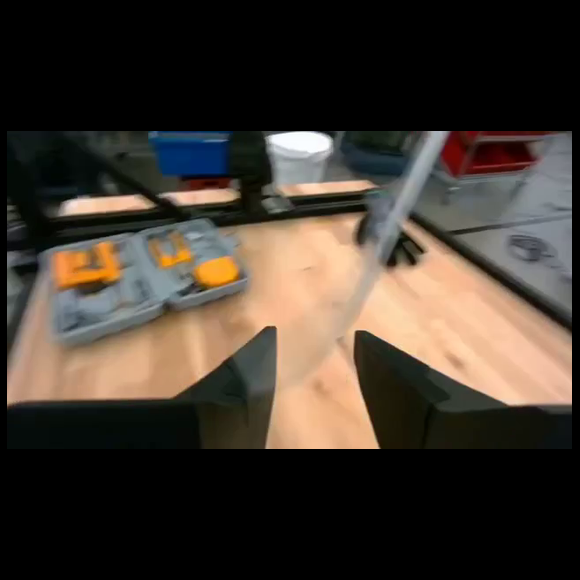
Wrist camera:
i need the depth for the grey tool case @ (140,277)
It's 16.1 inches away.
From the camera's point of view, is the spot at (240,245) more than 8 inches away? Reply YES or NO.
YES
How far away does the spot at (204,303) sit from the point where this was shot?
Maybe 16.0 inches.
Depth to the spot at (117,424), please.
The camera is 1.4 inches from the spot at (117,424).
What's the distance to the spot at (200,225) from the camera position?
Roughly 20.6 inches from the viewpoint.
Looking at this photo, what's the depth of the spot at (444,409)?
Its depth is about 2.2 inches.
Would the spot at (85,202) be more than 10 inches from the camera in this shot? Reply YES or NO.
YES
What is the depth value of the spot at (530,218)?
Roughly 106.2 inches.
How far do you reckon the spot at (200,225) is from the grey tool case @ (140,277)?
That's roughly 6.3 inches.
